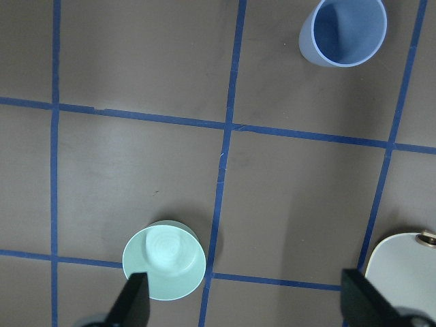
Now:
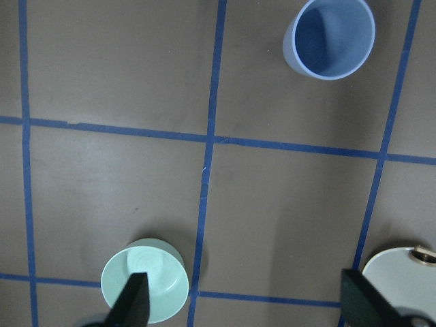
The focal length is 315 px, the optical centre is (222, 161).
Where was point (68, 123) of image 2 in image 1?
[95, 109]
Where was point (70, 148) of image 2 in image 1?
[96, 132]
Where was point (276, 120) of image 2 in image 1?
[291, 110]
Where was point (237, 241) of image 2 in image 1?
[251, 225]
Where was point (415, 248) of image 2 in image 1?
[422, 233]
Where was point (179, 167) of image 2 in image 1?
[198, 152]
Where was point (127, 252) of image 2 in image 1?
[146, 233]
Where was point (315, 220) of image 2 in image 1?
[326, 206]
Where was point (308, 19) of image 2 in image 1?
[323, 15]
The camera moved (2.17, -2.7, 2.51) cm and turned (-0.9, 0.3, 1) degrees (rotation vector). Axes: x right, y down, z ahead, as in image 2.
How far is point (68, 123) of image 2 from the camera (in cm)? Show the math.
In image 1: (95, 109)
Lens distortion: small
Corrected for the turn = (95, 109) rotated by (0.9, -0.3, -1) degrees = (92, 106)
Shift in x = 92 - 68 = 24 px
Pixels from centre = 92 - 222 = -130 px
Depth = (focal length * move right - pixels from centre * move ahead) / shift = (315 * 2.17 - (-130) * 2.51) / 24 = (683.55 - (-326.3)) / 24 = 1009.85 / 24 = 42.1 cm
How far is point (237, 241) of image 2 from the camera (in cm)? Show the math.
In image 1: (251, 225)
Lens distortion: small
Corrected for the turn = (251, 225) rotated by (0.9, -0.3, -1) degrees = (250, 219)
Shift in y = 219 - 241 = -22 px
Pixels from centre = 219 - 161 = 58 px
Depth = (focal length * move down - pixels from centre * move ahead) / shift = (315 * (-2.7) - 58 * 2.51) / (-22) = (-850.5 - 145.58) / (-22) = -996.08 / (-22) = 45.3 cm
